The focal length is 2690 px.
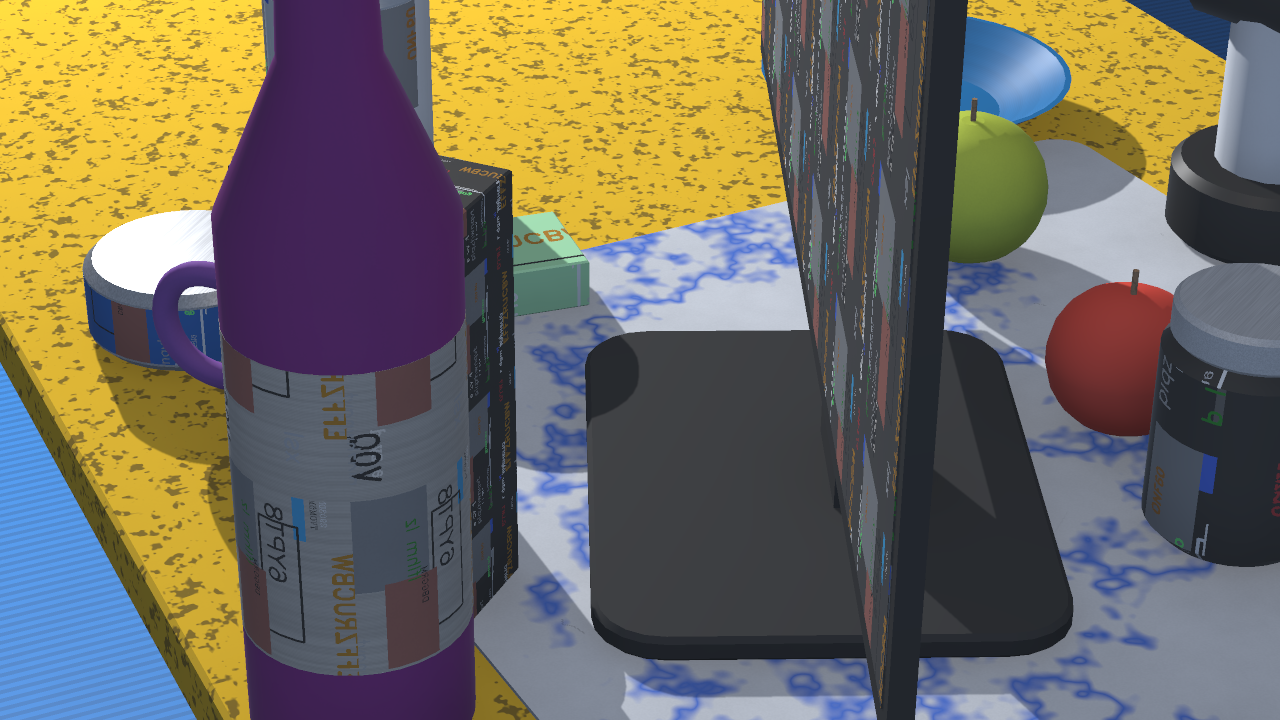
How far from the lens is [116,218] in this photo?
122.3 centimetres

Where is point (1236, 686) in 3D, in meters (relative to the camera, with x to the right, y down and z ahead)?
(0.203, 0.111, 0.919)

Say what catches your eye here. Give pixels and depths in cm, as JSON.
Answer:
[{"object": "monitor", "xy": [747, 418], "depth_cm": 105.2}]

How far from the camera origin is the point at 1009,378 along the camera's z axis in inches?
43.34

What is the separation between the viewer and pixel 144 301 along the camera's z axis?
108.3 centimetres

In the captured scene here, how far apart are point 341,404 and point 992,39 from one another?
64.0 centimetres

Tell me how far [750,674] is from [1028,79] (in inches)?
19.71

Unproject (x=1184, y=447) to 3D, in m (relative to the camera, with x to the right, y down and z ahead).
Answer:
(0.195, 0.031, 0.965)

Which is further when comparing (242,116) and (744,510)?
(242,116)

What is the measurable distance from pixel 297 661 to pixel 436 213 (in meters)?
0.158

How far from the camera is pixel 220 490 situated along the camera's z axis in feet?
3.361

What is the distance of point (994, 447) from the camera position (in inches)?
40.73

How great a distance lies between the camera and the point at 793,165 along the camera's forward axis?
1041 mm

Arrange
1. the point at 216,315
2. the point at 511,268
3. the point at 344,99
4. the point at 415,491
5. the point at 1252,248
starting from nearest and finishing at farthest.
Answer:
1. the point at 344,99
2. the point at 415,491
3. the point at 511,268
4. the point at 216,315
5. the point at 1252,248

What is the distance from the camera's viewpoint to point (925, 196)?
679 millimetres

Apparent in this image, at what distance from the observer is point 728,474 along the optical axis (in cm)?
101.6

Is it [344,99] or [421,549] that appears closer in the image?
[344,99]

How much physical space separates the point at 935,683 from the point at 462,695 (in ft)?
0.533
